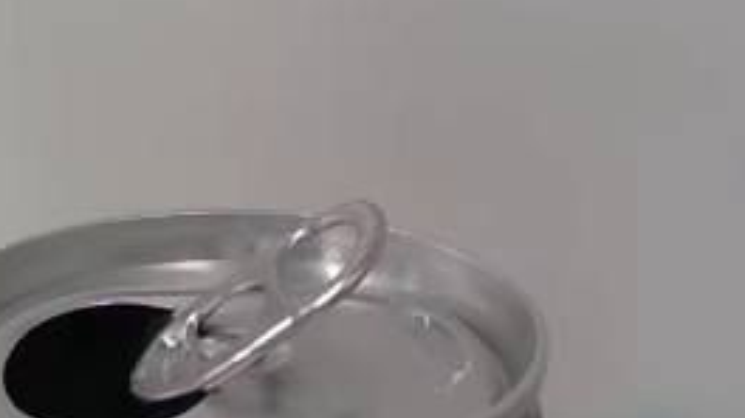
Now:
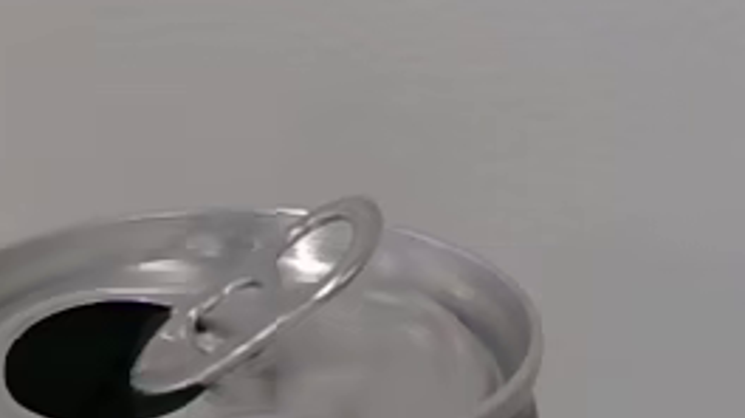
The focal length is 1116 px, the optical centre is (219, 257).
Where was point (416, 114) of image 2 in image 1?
[653, 94]
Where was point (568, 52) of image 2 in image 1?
[739, 49]
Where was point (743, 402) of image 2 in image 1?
out of view
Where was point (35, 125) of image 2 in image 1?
[410, 131]
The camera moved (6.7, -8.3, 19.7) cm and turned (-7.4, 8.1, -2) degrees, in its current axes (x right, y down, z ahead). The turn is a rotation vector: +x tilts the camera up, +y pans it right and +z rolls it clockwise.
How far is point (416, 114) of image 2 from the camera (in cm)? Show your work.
Match in image 1: (653, 94)
Lens distortion: small
Without the rotation = (653, 94) rotated by (7.4, -8.1, 2) degrees = (496, -34)
Parallax in y = -34 − 114 = -148 px
Pixels from centre = -34 − 257 = -291 px
Depth = (focal length × move down − pixels from centre × move ahead) ÷ parallax = (1116 × (-8.3) − (-291) × 19.7) ÷ (-148) = (-9262.8 − (-5732.7)) ÷ (-148) = -3530.1 ÷ (-148) = 23.9 cm
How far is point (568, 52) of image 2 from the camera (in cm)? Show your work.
Match in image 1: (739, 49)
Lens distortion: small
Without the rotation = (739, 49) rotated by (7.4, -8.1, 2) degrees = (579, -74)
Parallax in y = -74 − 52 = -126 px
Pixels from centre = -74 − 257 = -331 px
Depth = (focal length × move down − pixels from centre × move ahead) ÷ parallax = (1116 × (-8.3) − (-331) × 19.7) ÷ (-126) = (-9262.8 − (-6520.7)) ÷ (-126) = -2742.1 ÷ (-126) = 21.8 cm
